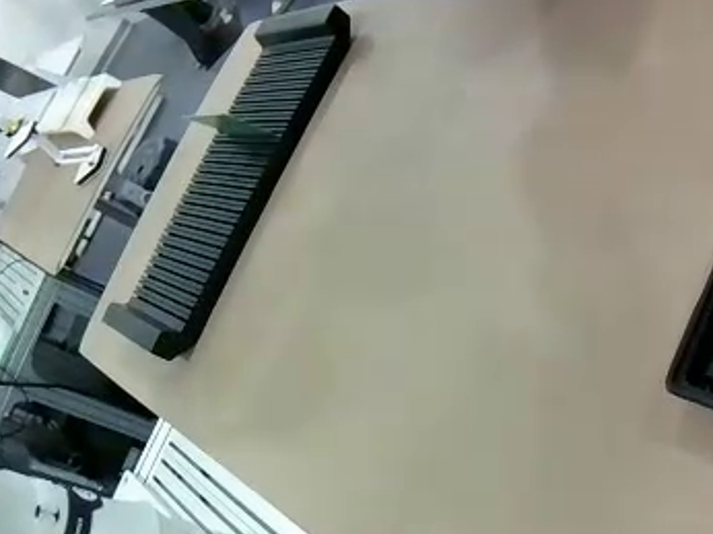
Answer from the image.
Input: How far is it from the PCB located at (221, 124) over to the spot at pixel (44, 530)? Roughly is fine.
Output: 588 mm
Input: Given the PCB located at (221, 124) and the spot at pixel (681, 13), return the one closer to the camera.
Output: the spot at pixel (681, 13)
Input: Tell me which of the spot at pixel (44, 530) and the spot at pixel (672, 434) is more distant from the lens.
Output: the spot at pixel (44, 530)
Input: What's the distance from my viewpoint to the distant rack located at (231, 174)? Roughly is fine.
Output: 930 mm
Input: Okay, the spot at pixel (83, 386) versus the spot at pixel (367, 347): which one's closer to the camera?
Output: the spot at pixel (367, 347)
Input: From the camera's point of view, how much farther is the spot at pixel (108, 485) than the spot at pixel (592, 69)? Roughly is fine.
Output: 1902 mm
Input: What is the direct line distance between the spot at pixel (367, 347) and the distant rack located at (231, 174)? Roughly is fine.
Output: 377 mm
